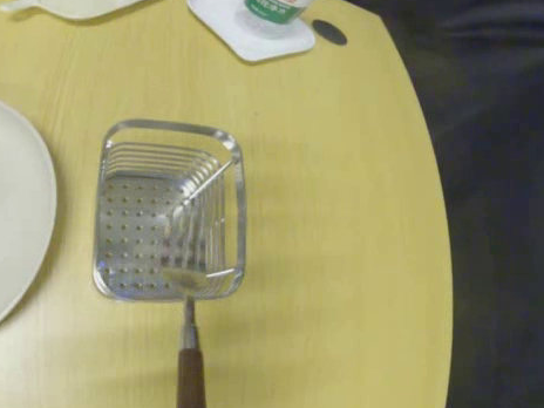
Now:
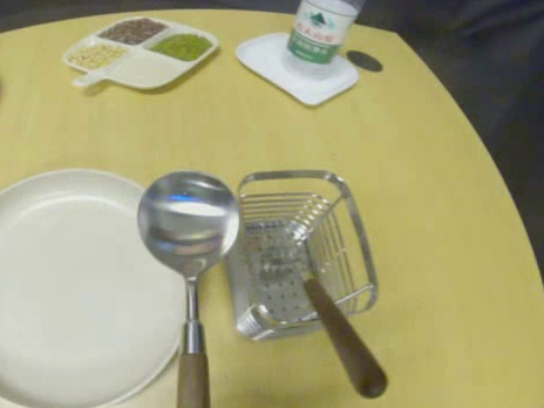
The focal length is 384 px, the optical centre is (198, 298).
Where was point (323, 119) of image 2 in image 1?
[257, 77]
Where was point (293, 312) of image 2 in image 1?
[160, 276]
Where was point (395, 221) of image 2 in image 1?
[303, 196]
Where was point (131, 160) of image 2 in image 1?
[31, 89]
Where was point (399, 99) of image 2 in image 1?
[352, 75]
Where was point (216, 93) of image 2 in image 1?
[148, 33]
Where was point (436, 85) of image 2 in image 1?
[400, 72]
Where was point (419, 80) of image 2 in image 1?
[383, 63]
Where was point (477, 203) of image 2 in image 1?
[404, 196]
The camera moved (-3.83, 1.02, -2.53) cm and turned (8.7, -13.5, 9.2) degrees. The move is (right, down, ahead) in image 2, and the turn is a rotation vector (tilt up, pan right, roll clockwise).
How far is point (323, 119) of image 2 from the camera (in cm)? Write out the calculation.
In image 1: (257, 77)
Lens distortion: too large to triangulate
Estimated depth ≈ 37.1 cm
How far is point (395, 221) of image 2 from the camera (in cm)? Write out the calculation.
In image 1: (303, 196)
Lens distortion: too large to triangulate
Estimated depth ≈ 33.9 cm
